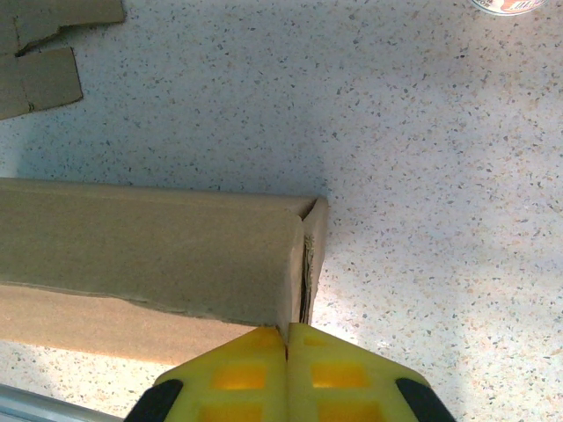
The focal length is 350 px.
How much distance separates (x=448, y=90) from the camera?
0.24 metres

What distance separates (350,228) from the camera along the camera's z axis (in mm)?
266

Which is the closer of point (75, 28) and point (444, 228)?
point (444, 228)

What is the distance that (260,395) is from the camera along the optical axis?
6.2cm

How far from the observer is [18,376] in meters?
0.34

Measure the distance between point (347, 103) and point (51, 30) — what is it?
0.778 ft

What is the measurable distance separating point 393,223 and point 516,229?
8.7 centimetres

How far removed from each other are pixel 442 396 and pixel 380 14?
29.5cm

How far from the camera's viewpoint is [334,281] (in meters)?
0.27

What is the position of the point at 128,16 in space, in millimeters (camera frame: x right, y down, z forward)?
(-123, -159, 273)

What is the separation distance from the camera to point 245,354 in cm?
7.4

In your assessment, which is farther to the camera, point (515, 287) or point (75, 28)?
point (75, 28)

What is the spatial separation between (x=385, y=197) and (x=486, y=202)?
2.80 inches

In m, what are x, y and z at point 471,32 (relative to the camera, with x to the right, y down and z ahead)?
(0.131, -0.126, 0.235)

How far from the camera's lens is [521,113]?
237 mm

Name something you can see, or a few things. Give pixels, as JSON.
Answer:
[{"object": "paper box", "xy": [149, 246]}]

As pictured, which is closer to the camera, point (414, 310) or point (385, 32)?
point (385, 32)

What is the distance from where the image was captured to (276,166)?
0.27 meters
